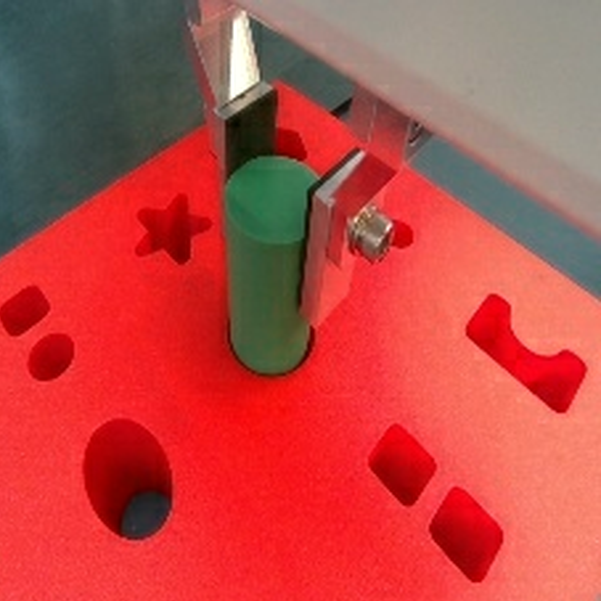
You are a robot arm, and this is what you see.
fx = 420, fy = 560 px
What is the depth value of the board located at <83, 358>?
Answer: 6.4 inches
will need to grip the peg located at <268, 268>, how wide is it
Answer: 0.9 inches
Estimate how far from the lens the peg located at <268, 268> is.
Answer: 4.9 inches
